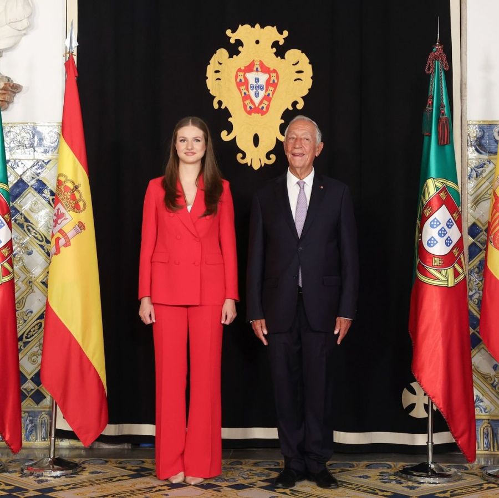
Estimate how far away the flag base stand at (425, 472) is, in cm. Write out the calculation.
Opposite edges: (399, 469), (461, 476)
Physical size ≈ 30.7 cm
Size in the image = sqrt((461 - 399)^2 + (476 - 469)^2) = 62 px
Focal length ≈ 700 px
Distance = focal length * physical size / size in the image = 700 * 30.7 / 62 = 346.6 cm
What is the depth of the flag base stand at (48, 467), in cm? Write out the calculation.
Opposite edges: (21, 467), (81, 467)
Physical size ≈ 30.7 cm
Size in the image = 81 - 21 = 60 px
Distance = focal length * physical size / size in the image = 700 * 30.7 / 60 = 358.2 cm
